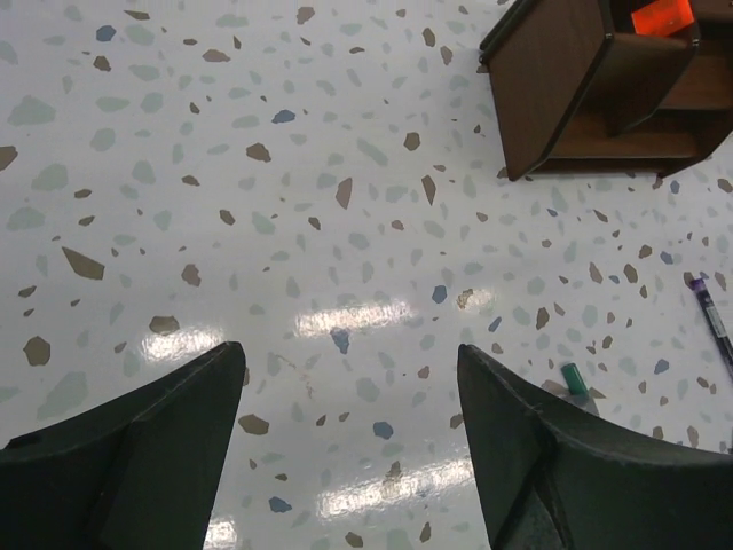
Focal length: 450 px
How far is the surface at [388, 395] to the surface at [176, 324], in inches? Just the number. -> 6.3
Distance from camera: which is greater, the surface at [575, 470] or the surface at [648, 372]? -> surface at [648, 372]
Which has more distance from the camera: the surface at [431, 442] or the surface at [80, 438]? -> surface at [431, 442]
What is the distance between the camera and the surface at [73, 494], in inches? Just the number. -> 2.5
